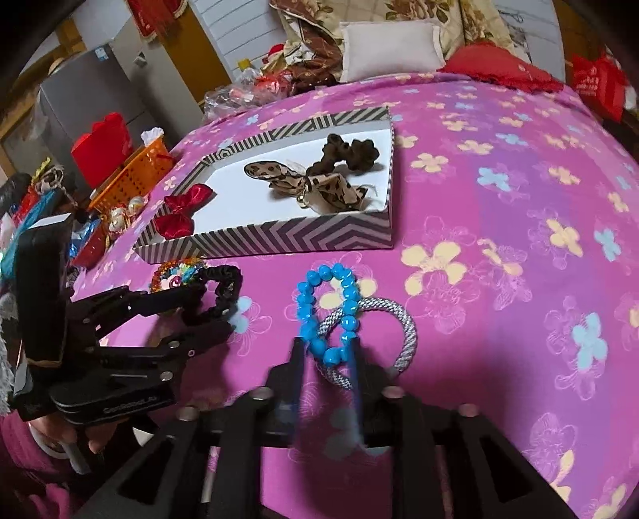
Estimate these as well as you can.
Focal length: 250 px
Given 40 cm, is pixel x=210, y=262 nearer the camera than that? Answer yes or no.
yes
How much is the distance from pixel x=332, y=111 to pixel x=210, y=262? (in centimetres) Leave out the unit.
39.4
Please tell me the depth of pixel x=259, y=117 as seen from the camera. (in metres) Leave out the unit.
0.576
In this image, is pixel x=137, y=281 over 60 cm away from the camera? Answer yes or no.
no
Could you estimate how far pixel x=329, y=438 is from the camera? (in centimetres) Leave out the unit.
11.4
